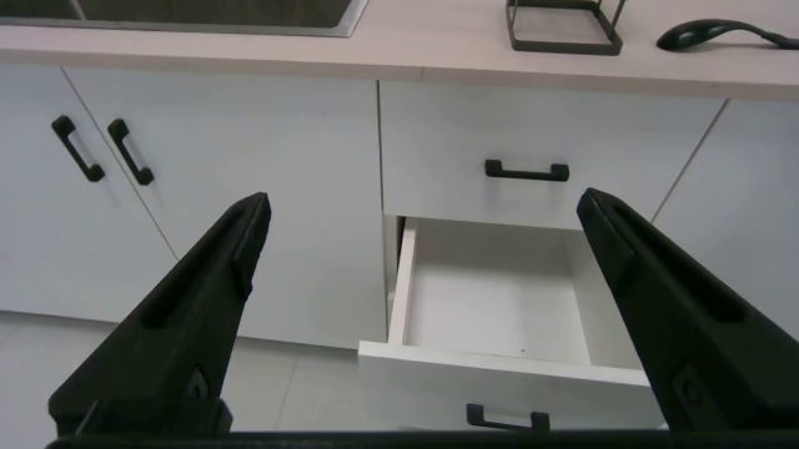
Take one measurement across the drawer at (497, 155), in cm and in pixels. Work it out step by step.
Actual span ~ 37.6 cm
Edge pixels: (382, 149), (683, 166)
Span in pixels = sqrt((683 - 382)**2 + (166 - 149)**2) = 301 px
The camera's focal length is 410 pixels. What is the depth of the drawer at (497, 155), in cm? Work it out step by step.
Depth = focal length * actual span / span in pixels = 410 * 37.6 / 301 = 51.2 cm
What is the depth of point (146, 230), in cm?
70.5
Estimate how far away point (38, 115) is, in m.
0.557
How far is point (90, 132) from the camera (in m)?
0.569
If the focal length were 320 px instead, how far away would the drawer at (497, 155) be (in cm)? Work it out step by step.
Depth = focal length * actual span / span in pixels = 320 * 37.6 / 301 = 40.0 cm
